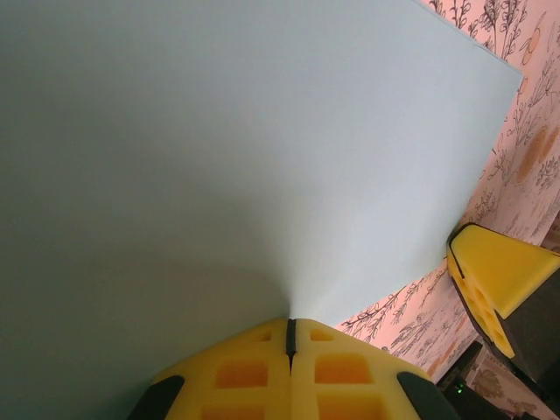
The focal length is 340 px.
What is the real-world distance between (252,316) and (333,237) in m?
0.03

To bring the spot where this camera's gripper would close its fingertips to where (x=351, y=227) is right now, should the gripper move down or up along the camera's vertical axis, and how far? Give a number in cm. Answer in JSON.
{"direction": "up", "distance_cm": 3.0}

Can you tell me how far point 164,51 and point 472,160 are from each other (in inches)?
5.49

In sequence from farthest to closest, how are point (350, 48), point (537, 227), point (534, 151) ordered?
point (537, 227)
point (534, 151)
point (350, 48)

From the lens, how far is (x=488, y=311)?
0.16m

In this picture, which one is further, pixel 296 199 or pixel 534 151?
pixel 534 151

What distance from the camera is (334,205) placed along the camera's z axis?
0.285 feet

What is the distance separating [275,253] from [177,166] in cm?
3.4

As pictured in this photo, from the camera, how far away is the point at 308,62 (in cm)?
6.2

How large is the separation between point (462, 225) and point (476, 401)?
0.30 meters

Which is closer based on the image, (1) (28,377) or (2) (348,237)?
(1) (28,377)

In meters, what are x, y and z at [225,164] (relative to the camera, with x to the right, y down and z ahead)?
(-0.010, -0.008, 0.059)

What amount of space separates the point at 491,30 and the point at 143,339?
0.13 meters

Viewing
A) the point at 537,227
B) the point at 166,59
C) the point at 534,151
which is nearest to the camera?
the point at 166,59

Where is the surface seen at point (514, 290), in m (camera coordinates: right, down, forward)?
(0.098, 0.034, 0.143)

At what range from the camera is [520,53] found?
0.430ft

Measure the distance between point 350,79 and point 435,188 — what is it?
7.4cm

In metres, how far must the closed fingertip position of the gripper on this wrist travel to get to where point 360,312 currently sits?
0.04

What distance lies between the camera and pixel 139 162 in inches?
1.91

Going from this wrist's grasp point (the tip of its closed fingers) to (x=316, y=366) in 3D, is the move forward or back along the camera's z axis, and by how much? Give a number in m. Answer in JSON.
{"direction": "back", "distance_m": 0.025}

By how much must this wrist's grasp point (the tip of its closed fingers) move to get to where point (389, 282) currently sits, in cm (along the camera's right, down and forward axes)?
(4.1, -0.6, 4.3)

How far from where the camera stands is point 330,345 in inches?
2.91

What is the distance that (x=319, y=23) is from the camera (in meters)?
0.06

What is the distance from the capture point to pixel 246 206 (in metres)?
0.07

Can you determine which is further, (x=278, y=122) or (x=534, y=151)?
(x=534, y=151)

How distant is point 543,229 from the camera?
0.46 m

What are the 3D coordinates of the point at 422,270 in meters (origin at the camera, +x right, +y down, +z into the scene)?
(0.065, 0.028, 0.160)
